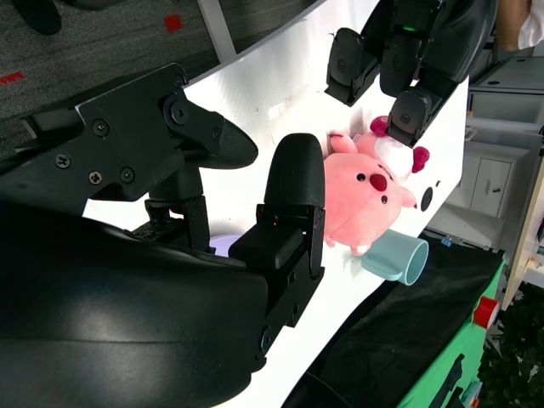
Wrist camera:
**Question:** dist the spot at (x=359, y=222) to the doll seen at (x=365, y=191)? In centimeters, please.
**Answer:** 3.8 cm

